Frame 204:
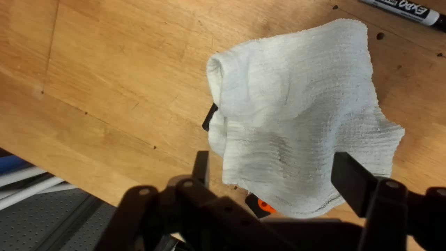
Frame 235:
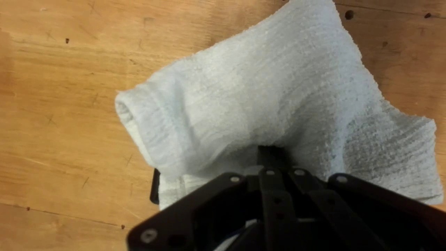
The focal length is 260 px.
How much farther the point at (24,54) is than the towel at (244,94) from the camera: 15.5 cm.
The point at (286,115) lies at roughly 15.2 cm from the camera.
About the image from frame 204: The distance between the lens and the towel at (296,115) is 23.9 cm.
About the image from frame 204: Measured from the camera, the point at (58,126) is 45.9 cm away.
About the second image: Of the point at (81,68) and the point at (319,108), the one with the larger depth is the point at (81,68).
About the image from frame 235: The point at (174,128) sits 15.3 cm from the camera.
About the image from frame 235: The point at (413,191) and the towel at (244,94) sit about 11.8 cm from each other.
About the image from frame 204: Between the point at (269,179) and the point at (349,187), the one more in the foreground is the point at (349,187).
